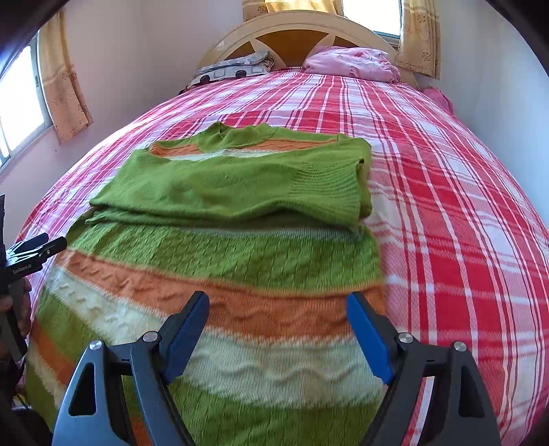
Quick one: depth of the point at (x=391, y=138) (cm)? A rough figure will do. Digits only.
29
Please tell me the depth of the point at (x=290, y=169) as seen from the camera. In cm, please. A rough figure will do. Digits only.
19
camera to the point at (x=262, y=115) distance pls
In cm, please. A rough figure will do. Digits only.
39
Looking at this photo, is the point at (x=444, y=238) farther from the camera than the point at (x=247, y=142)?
no
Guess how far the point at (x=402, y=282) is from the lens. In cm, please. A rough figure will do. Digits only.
13
